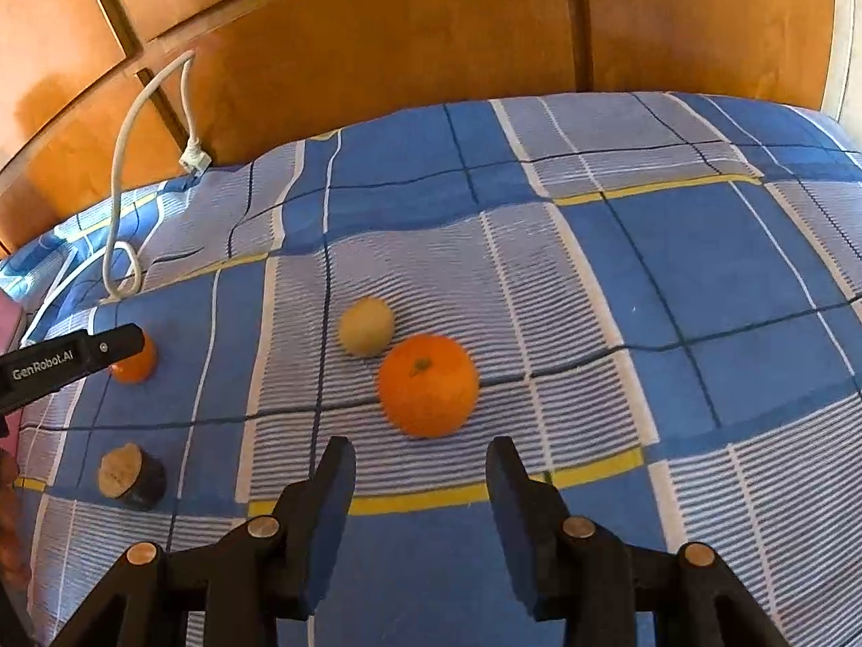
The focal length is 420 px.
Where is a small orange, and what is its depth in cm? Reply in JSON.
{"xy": [426, 381], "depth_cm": 14.7}
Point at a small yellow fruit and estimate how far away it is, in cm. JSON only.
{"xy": [366, 329], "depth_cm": 18.6}
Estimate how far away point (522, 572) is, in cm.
6.9
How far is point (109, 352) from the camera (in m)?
0.180
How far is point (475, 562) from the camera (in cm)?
13.2
